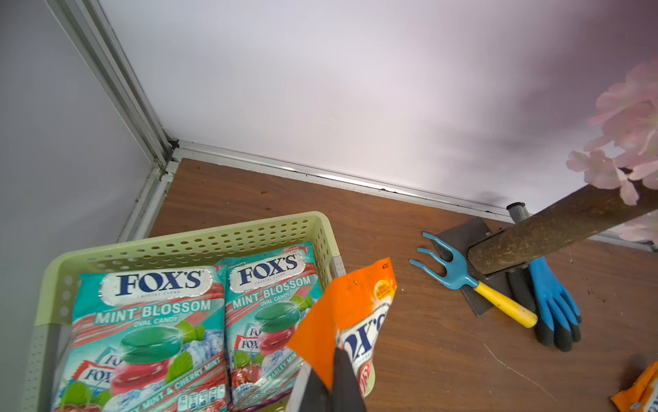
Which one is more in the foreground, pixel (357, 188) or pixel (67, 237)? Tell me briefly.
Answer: pixel (67, 237)
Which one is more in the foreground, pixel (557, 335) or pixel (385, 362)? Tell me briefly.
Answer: pixel (385, 362)
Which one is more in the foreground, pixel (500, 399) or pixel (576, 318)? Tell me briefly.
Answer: pixel (500, 399)
